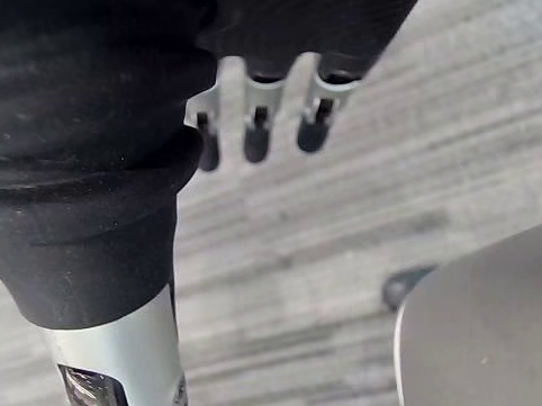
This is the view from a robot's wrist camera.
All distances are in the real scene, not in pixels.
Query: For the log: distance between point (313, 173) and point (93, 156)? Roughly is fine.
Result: Approximately 18 inches.
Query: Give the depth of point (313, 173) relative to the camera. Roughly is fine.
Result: 19 inches.
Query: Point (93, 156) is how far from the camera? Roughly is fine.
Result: 2 inches from the camera.
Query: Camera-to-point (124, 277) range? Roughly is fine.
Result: Estimated at 3 inches.
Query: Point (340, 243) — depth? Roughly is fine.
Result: Its depth is about 19 inches.
